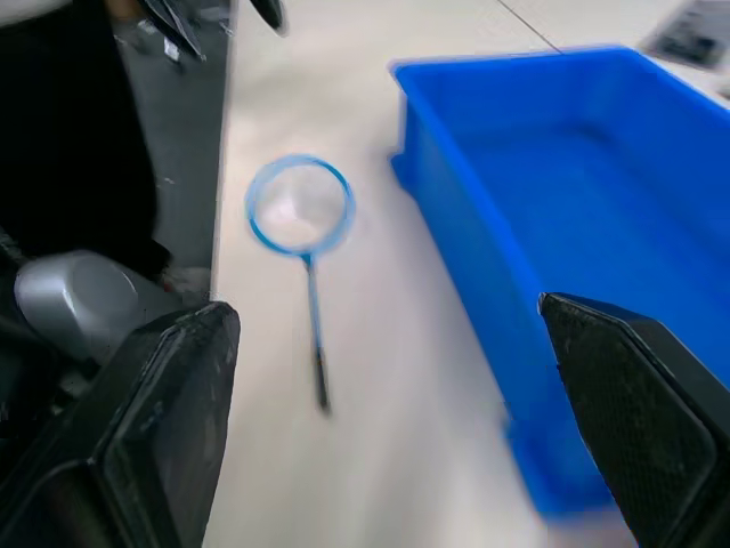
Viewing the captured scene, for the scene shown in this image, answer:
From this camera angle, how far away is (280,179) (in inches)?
12.79

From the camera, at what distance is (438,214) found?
269mm

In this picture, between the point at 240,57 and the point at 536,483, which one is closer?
the point at 536,483

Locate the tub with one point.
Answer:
[570, 193]

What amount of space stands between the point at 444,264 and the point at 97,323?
27.0cm

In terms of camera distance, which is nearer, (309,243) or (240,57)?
(309,243)

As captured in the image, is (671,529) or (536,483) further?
(536,483)

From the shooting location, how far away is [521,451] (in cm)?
19.7

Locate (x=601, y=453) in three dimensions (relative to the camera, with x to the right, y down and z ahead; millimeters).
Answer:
(41, 32, 77)

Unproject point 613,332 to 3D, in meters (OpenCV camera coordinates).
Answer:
(0.040, 0.010, 0.072)

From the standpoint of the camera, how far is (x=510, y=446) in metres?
0.200

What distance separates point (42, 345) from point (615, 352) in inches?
14.91

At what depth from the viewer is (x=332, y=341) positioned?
0.236 metres

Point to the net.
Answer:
(300, 202)

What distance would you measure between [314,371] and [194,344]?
0.156 m

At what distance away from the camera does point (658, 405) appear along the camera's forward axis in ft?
0.204

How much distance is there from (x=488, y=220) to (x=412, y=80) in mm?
138

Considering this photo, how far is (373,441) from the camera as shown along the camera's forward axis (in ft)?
0.662

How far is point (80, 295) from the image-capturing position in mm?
339
